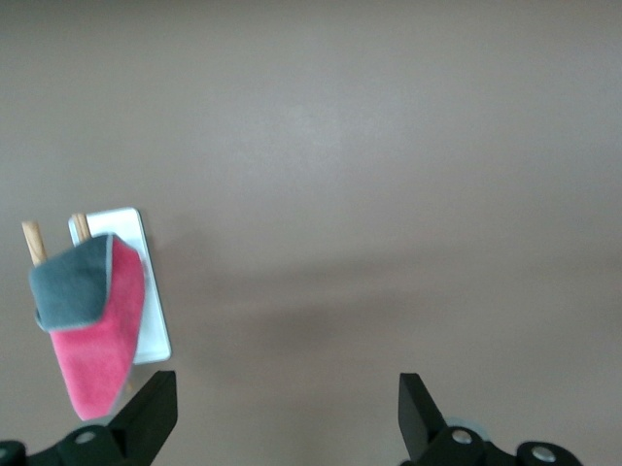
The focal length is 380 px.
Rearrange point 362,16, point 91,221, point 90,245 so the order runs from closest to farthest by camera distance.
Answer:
point 90,245 → point 362,16 → point 91,221

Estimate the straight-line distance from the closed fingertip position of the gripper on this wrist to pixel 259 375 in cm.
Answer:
46.3

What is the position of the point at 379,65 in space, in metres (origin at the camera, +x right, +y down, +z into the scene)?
(0.092, -0.242, 0.527)

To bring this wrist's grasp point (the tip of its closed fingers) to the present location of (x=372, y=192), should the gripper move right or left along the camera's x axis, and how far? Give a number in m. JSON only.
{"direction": "right", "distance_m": 0.096}

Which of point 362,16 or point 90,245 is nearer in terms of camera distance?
point 90,245

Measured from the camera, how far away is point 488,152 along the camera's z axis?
1.777 feet

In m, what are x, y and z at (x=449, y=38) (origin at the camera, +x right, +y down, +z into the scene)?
(0.189, -0.278, 0.521)

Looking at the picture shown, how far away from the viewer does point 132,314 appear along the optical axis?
0.512 meters

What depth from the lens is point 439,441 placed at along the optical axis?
4.06 inches

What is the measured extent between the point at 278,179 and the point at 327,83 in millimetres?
151

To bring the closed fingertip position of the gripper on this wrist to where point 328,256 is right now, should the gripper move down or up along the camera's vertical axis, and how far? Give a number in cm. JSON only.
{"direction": "up", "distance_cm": 3.3}

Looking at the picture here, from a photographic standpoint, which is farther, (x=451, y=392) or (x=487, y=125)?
(x=451, y=392)

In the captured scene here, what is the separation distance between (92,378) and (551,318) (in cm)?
65.4

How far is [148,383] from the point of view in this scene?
14.7 centimetres

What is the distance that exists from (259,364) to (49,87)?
20.21 inches

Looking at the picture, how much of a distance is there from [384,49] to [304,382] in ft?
1.680

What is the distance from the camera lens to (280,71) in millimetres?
530

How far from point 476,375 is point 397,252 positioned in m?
0.236

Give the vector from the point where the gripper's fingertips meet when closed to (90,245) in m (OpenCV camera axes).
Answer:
(-0.265, -0.052, 0.298)

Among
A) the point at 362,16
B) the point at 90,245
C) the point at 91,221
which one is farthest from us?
the point at 91,221

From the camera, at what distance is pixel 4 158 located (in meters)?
0.552

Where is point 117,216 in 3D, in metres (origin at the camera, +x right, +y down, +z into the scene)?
(-0.293, -0.030, 0.558)

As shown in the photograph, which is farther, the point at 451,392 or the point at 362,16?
the point at 451,392

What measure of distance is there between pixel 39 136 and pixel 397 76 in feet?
1.725

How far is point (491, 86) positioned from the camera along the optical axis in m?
0.529

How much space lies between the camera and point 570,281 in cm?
56.6

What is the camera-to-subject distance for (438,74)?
1.730 ft
